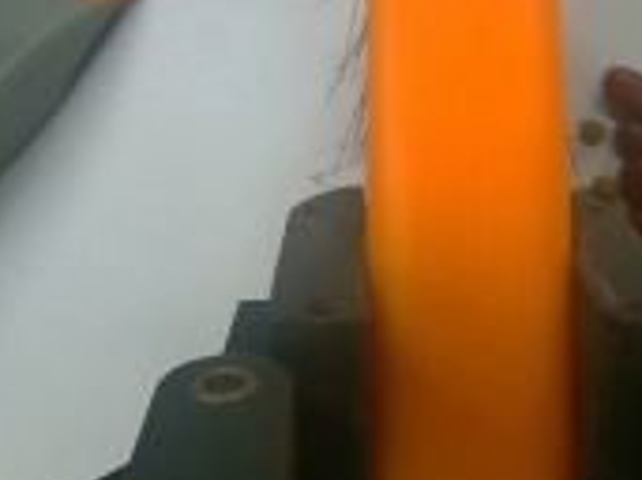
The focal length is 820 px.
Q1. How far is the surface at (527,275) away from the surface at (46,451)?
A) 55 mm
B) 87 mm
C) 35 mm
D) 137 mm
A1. D

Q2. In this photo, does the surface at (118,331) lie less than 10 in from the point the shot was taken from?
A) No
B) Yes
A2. B

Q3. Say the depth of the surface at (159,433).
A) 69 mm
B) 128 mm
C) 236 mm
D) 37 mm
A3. A

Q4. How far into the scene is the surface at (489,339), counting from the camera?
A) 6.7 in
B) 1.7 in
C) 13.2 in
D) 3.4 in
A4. D

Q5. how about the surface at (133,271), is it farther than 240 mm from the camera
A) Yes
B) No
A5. B

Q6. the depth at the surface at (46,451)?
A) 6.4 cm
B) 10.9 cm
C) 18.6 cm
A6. C

